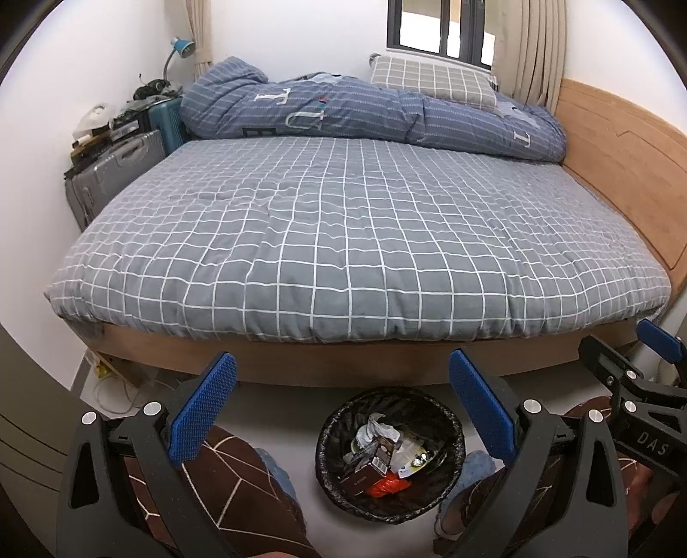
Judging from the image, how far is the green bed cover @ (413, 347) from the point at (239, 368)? I can't tell, because I don't see any green bed cover.
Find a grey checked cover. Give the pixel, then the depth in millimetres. (343, 240), 408 mm
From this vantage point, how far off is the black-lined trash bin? The depth is 446 mm.
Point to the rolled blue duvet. (365, 112)
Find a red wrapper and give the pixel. (388, 487)
